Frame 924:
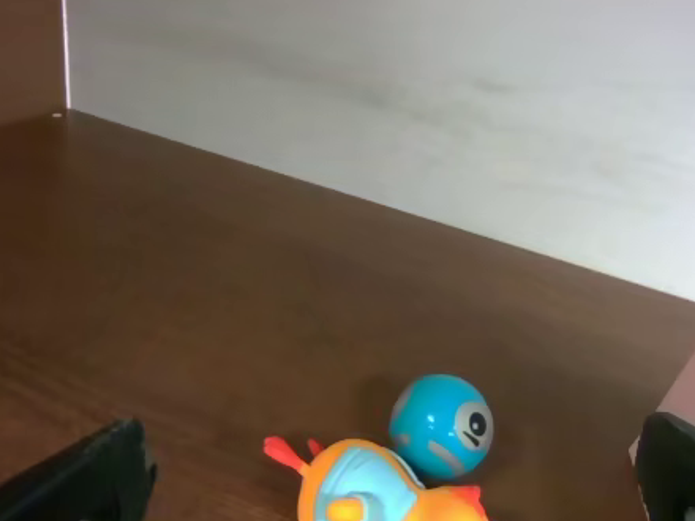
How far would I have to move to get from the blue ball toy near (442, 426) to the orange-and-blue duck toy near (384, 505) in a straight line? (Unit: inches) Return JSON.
{"result_in": 2.3}

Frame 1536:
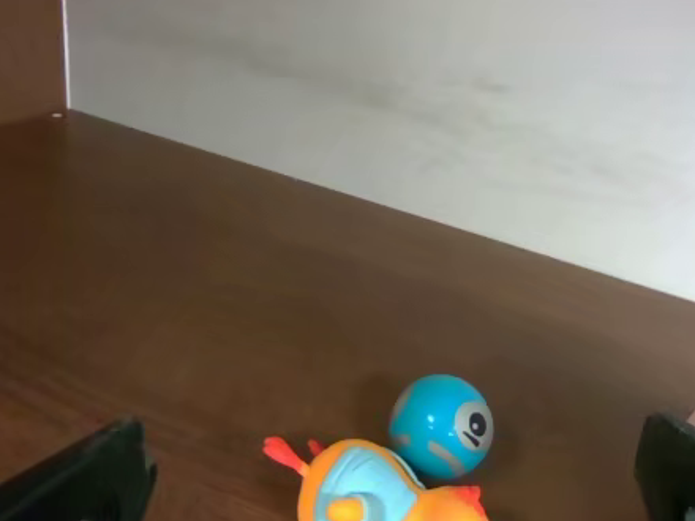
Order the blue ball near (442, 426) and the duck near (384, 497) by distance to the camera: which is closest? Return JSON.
{"result": "duck"}

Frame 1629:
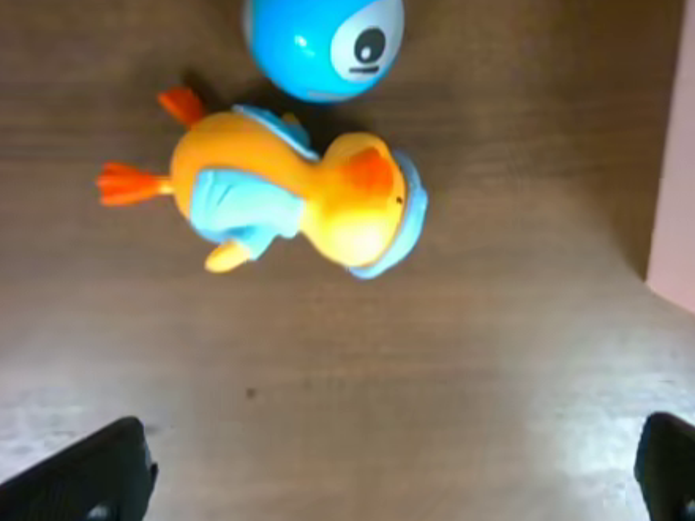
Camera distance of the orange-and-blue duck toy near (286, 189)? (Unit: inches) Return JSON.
{"result_in": 7.8}

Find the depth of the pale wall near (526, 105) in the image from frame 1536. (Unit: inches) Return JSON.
{"result_in": 21.2}

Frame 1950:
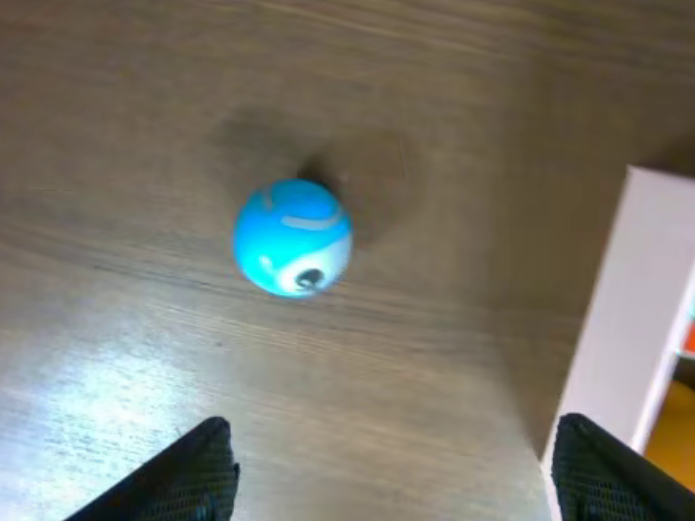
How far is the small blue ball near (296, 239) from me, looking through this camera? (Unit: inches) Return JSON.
{"result_in": 9.6}

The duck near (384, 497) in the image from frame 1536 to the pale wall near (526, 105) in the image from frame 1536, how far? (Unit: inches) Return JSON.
{"result_in": 17.8}

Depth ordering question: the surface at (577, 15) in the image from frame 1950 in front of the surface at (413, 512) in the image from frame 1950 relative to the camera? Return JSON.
{"result": true}

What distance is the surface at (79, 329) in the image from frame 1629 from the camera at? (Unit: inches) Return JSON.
{"result_in": 10.4}

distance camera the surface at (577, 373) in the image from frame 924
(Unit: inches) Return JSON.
{"result_in": 16.0}

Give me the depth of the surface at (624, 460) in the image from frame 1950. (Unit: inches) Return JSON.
{"result_in": 2.7}

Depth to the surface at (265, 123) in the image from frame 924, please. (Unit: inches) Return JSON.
{"result_in": 25.4}

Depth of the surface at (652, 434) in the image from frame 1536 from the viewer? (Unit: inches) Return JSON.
{"result_in": 3.4}

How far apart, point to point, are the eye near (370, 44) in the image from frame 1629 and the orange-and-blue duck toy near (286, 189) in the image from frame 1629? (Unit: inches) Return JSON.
{"result_in": 2.4}

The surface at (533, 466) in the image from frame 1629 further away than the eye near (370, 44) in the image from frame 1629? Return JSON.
{"result": true}

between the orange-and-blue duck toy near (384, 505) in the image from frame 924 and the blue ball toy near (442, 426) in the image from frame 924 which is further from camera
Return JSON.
{"result": "blue ball toy"}

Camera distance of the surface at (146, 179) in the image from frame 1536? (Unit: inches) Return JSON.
{"result_in": 22.7}

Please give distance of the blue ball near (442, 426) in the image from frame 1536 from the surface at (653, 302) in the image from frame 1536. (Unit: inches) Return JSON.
{"result_in": 16.0}

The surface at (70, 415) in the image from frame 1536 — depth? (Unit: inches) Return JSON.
{"result_in": 11.8}

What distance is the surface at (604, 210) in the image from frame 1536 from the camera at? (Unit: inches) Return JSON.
{"result_in": 22.0}

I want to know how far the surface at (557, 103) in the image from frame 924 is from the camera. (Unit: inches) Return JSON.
{"result_in": 20.9}

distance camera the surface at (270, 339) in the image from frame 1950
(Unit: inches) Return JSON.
{"result_in": 12.8}

